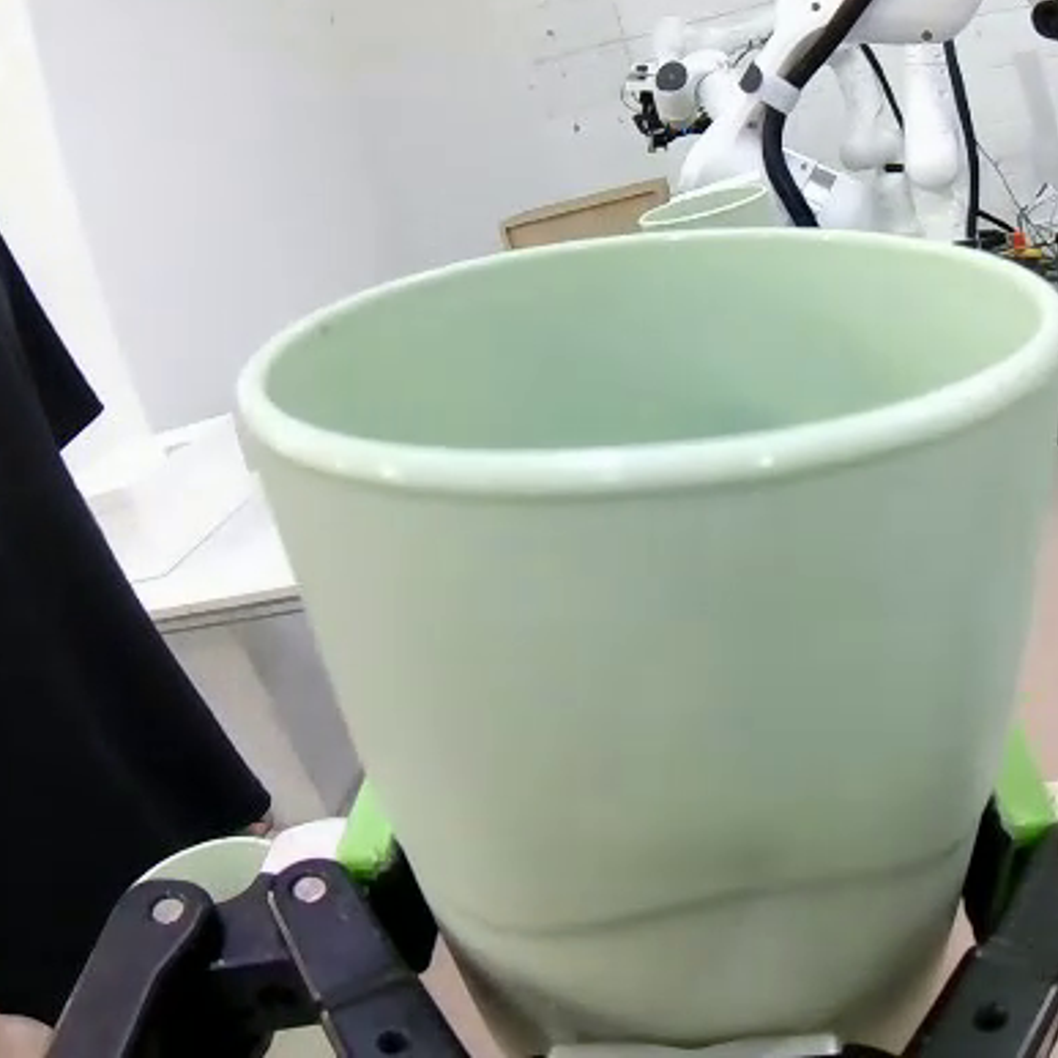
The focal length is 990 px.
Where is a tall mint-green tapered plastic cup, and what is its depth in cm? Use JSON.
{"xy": [660, 523], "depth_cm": 6.5}
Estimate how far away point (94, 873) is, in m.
0.572
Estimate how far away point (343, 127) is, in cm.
317.2
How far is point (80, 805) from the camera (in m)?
0.572
